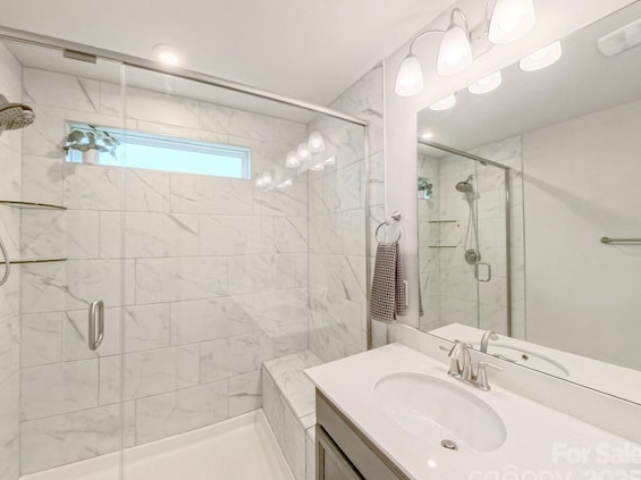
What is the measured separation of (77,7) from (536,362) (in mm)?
2309

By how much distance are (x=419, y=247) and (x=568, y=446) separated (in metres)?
0.80

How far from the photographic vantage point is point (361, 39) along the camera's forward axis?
4.35 ft

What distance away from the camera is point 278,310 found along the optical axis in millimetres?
1937

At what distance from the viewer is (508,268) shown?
1.01 meters

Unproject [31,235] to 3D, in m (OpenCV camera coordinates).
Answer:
(-1.52, -0.02, 1.27)

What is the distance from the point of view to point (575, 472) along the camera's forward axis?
0.63m

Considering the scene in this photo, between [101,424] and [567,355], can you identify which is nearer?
[567,355]

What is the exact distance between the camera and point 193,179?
1.66 metres

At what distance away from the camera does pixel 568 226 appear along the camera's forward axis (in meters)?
0.86

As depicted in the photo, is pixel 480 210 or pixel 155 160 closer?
pixel 480 210

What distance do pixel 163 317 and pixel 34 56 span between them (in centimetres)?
155

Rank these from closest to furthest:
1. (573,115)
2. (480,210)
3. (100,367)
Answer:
(573,115) → (480,210) → (100,367)

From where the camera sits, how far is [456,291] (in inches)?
47.1

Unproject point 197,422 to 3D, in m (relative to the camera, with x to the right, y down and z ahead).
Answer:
(-0.84, 1.23, 1.71)

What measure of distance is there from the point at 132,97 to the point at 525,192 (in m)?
2.03

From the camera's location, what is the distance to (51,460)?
4.48 ft

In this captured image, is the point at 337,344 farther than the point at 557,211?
Yes

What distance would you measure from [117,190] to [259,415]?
70.8 inches

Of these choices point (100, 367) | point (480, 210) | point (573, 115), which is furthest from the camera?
point (100, 367)

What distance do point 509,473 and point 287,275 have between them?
151 centimetres

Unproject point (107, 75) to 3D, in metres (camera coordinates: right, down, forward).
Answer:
(-1.22, -0.93, 1.39)

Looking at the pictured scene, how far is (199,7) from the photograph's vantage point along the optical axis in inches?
43.2
